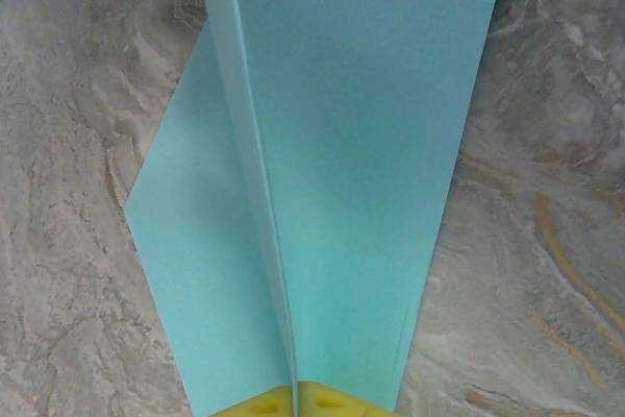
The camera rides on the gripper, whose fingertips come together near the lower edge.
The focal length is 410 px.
In the end effector's own frame, reaching the paper at pixel (285,205) takes a move of 0 centimeters to the left, 3 centimeters up and 4 centimeters forward.
